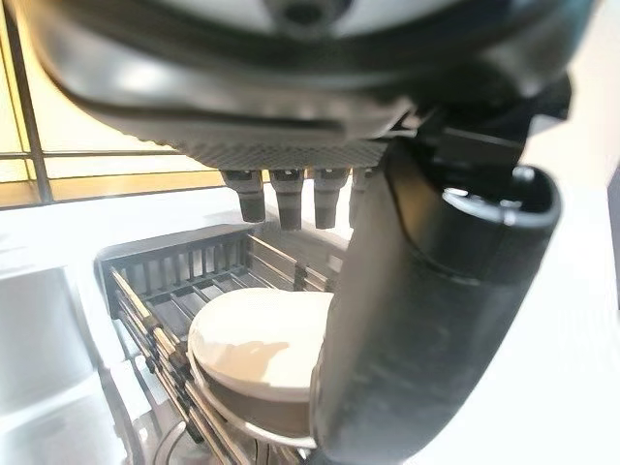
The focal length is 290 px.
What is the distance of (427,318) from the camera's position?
0.056 meters

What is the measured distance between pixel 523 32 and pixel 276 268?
1.473 ft

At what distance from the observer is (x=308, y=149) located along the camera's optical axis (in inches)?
2.85

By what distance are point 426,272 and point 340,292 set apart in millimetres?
26

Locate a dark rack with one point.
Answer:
[170, 281]

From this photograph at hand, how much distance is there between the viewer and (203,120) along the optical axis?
0.188 ft

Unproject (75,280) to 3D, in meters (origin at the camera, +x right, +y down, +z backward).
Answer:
(-0.286, 0.041, -0.340)

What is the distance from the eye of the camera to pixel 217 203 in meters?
0.472

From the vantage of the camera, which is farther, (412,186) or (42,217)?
(42,217)

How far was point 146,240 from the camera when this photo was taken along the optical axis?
1.269 feet

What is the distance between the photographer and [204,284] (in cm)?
43.9

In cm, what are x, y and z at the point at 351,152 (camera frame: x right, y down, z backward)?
(0.7, -2.3, -7.4)

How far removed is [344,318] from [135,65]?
6.3 centimetres

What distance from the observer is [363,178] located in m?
0.104

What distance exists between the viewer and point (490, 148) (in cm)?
5.2

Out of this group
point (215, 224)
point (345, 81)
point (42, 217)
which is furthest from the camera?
point (215, 224)

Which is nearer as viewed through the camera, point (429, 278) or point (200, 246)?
point (429, 278)

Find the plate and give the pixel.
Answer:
[261, 345]

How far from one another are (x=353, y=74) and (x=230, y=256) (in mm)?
451
